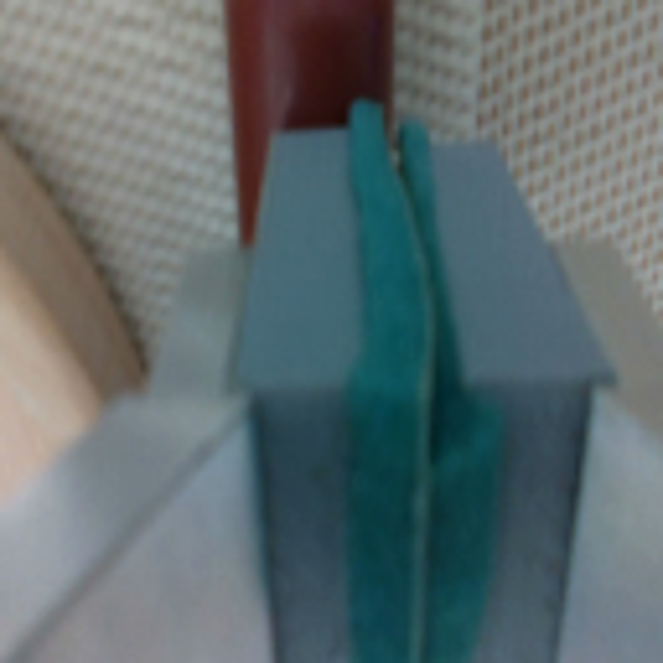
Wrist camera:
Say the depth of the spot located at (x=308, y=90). roughly 7.8 centimetres
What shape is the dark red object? Cylindrical
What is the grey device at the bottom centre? Gripper
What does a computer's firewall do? A firewall filters network traffic to block unwanted connections.
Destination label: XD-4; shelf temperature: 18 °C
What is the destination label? The destination label is XD-4.
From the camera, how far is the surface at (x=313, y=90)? roughly 7.8 centimetres
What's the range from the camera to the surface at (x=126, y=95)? roughly 7.8 centimetres
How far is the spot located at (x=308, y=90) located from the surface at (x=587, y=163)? roughly 3.7 centimetres
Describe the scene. A grey gripper with teal strips down its middle reaches toward a dark red, rounded object at the top. Behind it is a pale surface with a woven-looking texture. A light wood-coloured object with a curved edge is on the left.
